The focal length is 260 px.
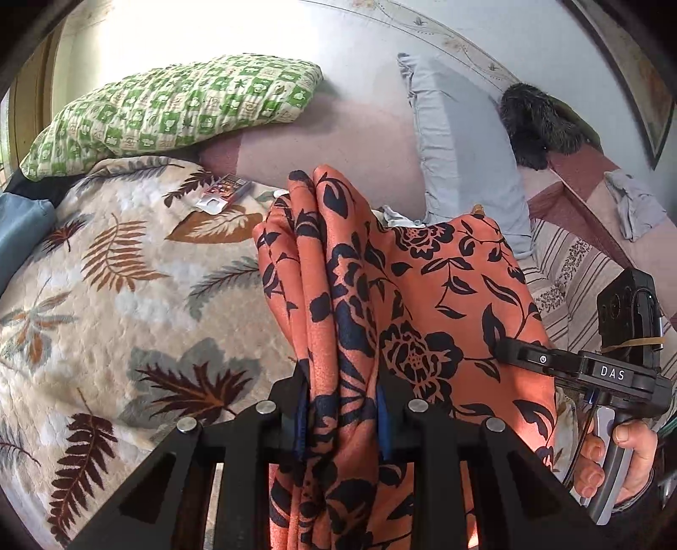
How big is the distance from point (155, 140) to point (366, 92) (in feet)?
2.004

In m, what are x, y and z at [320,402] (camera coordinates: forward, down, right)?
(0.087, 0.040, -0.006)

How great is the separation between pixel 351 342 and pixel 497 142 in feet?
2.480

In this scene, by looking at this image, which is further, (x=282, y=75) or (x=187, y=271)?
(x=282, y=75)

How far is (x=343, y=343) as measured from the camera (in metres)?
0.097

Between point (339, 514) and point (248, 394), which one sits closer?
point (339, 514)

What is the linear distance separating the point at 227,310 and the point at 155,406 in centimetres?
14.7

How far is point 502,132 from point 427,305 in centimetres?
76.3

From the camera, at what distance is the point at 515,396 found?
14.3 centimetres

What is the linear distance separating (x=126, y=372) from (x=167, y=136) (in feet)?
1.318

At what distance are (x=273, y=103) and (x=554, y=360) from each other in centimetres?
52.2

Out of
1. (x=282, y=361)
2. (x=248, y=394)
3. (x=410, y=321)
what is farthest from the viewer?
(x=282, y=361)

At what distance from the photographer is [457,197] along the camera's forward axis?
0.463 metres

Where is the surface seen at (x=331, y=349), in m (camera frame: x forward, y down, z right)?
(0.095, 0.022, -0.002)

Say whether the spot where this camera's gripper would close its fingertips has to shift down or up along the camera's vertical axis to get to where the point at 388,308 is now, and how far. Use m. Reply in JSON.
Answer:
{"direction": "up", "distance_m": 0.024}

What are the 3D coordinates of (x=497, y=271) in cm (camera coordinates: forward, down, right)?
(18.4, -1.6, 13.2)

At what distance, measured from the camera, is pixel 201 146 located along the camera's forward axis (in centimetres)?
43.9

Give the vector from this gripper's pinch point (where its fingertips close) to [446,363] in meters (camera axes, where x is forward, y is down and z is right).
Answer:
(0.024, 0.012, 0.071)

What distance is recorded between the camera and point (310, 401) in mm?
90

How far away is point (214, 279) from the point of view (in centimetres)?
31.9

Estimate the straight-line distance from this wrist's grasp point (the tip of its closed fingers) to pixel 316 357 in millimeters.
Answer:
39

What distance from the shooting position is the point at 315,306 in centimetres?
10.3

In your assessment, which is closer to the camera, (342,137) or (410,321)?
(410,321)

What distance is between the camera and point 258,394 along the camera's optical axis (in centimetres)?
24.9

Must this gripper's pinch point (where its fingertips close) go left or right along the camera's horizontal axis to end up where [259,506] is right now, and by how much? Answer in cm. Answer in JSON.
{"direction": "left", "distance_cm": 1.8}

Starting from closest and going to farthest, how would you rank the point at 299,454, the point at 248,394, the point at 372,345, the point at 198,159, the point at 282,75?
1. the point at 299,454
2. the point at 372,345
3. the point at 248,394
4. the point at 282,75
5. the point at 198,159

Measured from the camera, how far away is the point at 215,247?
354 mm
